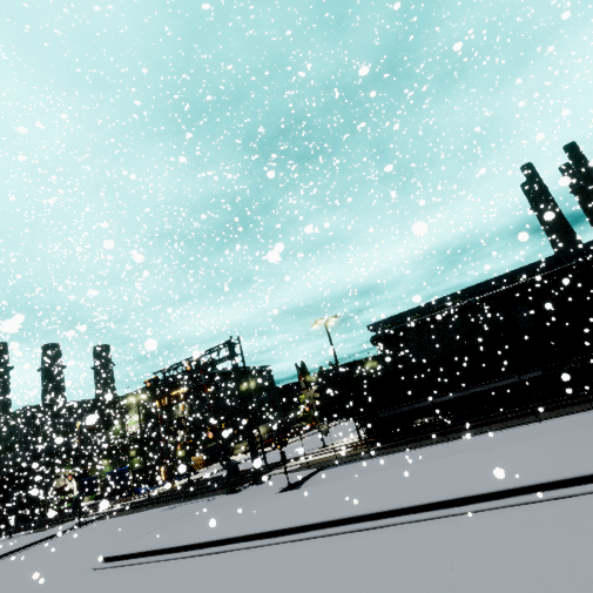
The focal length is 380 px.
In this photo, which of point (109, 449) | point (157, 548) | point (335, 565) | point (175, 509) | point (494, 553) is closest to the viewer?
point (494, 553)

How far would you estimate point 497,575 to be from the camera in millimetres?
6246

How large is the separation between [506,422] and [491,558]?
1356 cm

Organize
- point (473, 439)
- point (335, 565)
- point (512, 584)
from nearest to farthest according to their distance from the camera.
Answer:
point (512, 584) → point (335, 565) → point (473, 439)

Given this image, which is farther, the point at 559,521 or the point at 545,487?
the point at 545,487

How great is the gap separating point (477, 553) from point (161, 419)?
38.8 metres

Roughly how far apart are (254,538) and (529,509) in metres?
7.87

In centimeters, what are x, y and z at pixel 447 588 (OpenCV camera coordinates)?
(246, 474, 631)

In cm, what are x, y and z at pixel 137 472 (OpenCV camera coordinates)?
(-2178, 2415, 5299)

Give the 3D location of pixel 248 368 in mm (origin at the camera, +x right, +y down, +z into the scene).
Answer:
(-9697, 14371, 76570)

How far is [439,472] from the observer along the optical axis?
41.8 ft

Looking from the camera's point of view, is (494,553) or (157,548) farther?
(157,548)

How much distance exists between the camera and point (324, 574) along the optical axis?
823 centimetres

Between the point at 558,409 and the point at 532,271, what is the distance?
2422 centimetres

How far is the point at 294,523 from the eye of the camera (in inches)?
463

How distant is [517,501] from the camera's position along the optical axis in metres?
8.82

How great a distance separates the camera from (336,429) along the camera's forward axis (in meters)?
59.2

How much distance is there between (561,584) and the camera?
5.56 m

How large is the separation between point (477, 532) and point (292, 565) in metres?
4.32

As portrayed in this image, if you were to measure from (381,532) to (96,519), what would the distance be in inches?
1176

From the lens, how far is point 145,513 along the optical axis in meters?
26.6

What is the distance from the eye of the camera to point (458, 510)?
30.9 feet

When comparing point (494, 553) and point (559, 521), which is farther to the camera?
point (559, 521)
